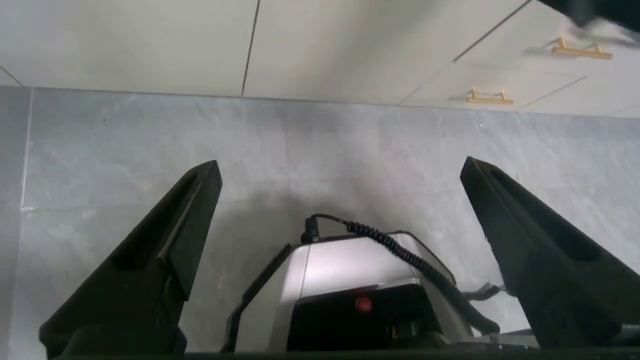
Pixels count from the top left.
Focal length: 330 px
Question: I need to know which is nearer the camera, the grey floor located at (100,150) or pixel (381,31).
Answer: pixel (381,31)

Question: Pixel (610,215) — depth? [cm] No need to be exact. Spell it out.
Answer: one hundred eleven centimetres

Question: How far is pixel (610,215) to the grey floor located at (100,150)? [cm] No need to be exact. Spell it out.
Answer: one hundred fifty-six centimetres

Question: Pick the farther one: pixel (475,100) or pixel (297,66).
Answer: pixel (475,100)

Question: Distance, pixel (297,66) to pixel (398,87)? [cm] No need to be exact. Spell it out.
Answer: twenty-five centimetres

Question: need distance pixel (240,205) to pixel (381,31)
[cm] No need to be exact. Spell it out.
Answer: forty-eight centimetres

